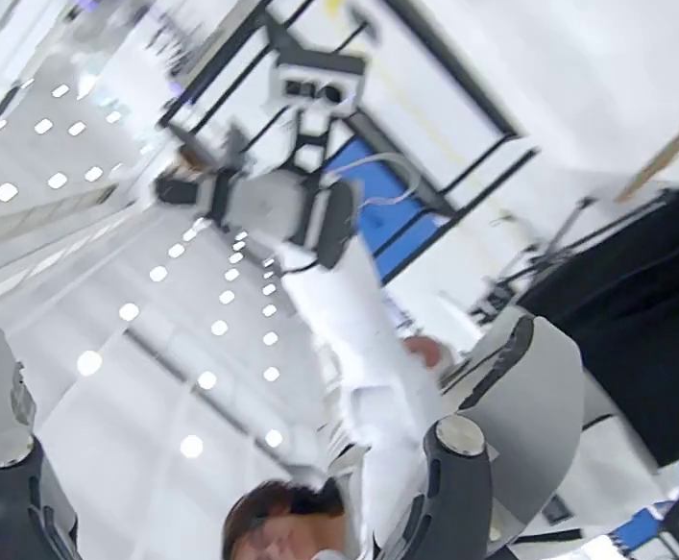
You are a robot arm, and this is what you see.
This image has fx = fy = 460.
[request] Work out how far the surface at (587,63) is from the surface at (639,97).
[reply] approximately 2.0 inches
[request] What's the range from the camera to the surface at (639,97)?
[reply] approximately 16.0 inches
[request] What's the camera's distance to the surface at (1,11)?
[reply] approximately 102.0 inches
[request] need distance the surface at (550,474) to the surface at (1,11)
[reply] approximately 148.1 inches
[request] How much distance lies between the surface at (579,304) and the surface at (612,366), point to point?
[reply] approximately 4.7 inches
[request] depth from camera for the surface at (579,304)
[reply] approximately 33.5 inches
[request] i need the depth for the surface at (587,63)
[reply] approximately 16.7 inches
